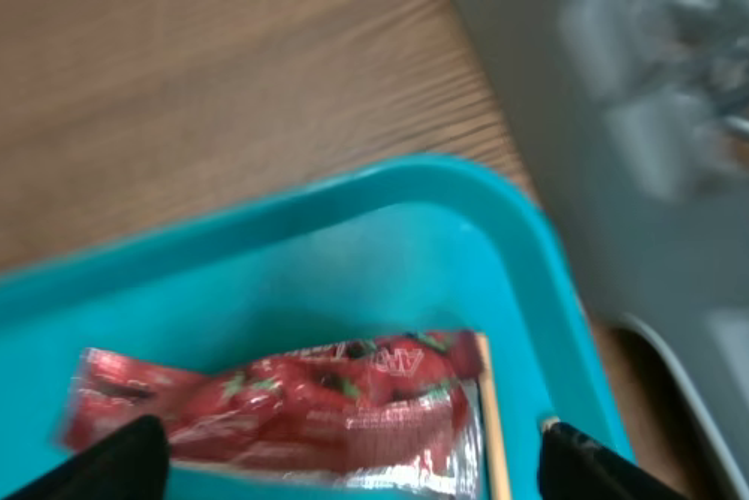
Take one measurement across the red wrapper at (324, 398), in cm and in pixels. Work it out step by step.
Real size ≈ 13.5 cm
Endpoints: (81, 368), (475, 418)
Size in pixels = √((475 − 81)² + (418 − 368)²) = 397 px
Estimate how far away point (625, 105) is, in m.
0.131
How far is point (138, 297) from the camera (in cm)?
16.8
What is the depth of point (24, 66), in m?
0.174
